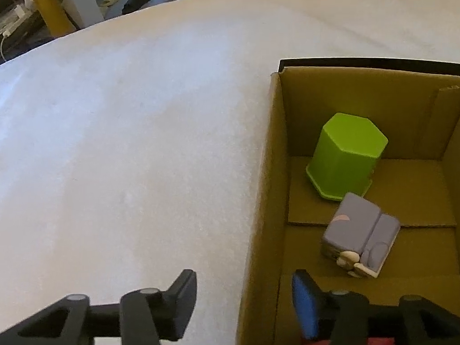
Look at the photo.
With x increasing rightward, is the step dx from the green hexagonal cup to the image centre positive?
No

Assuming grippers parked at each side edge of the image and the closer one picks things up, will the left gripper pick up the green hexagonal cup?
No

